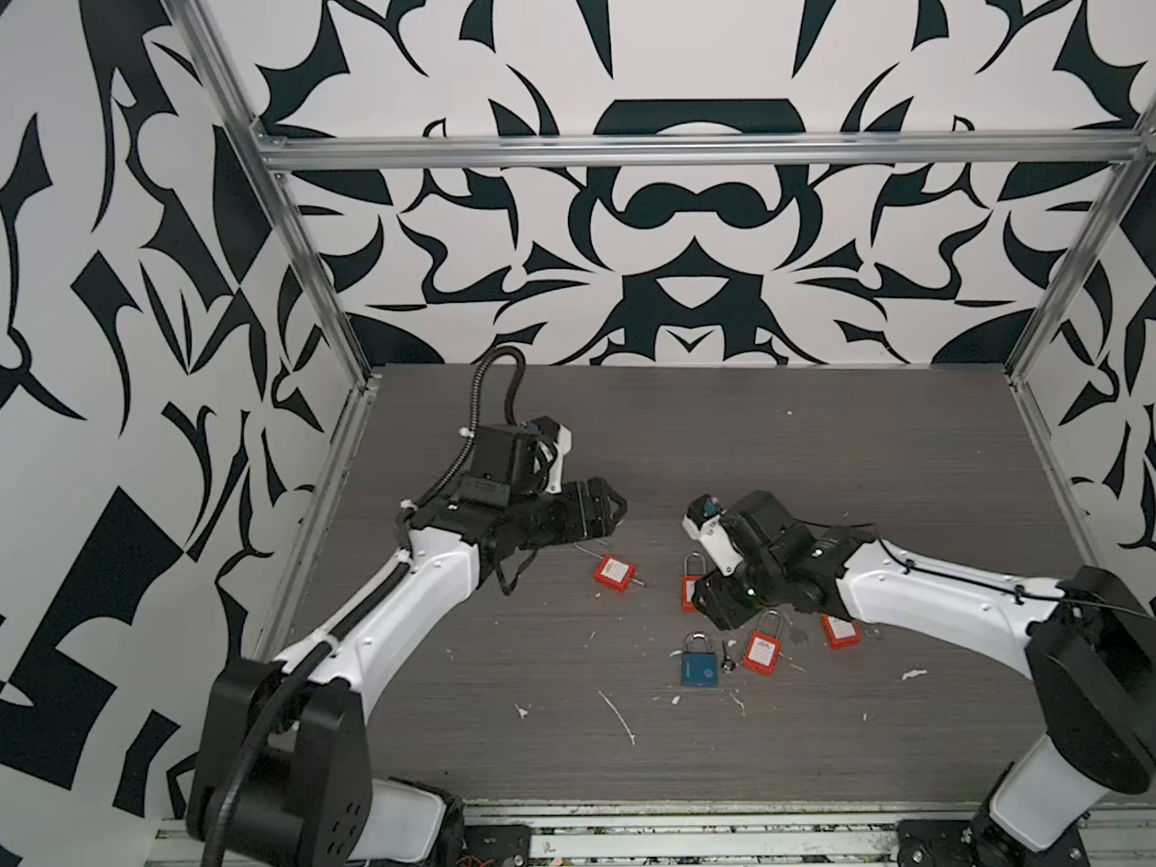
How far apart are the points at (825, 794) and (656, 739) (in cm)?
20.5
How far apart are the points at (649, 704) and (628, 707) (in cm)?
2.6
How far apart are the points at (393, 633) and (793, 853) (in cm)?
53.4
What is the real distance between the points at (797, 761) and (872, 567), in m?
0.348
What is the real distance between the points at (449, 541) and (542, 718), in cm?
37.9
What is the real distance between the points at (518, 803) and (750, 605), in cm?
36.0
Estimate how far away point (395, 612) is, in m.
0.511
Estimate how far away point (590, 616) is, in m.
0.947
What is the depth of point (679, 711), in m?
0.866
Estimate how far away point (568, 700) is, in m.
0.877
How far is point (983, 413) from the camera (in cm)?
119.3
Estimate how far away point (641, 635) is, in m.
0.925
